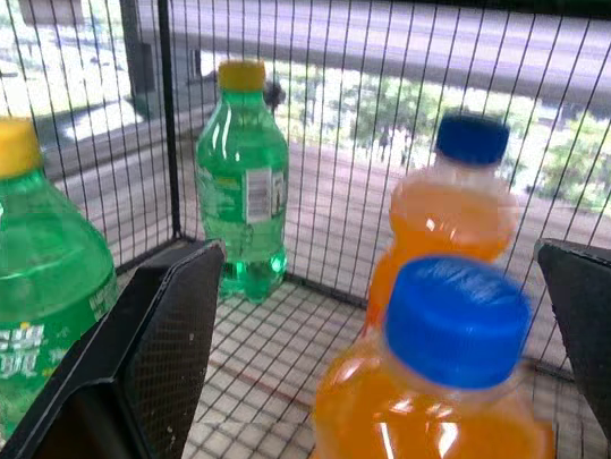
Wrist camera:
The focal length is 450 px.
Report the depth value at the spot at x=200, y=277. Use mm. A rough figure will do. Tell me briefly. It's 87mm away.
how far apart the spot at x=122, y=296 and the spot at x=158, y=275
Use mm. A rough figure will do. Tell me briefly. Roughly 7mm in a straight line.
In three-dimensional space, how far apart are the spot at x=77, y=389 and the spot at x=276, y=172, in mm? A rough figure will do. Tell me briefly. They're about 253mm apart.
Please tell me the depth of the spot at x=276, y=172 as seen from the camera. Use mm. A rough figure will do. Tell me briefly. It's about 303mm away.
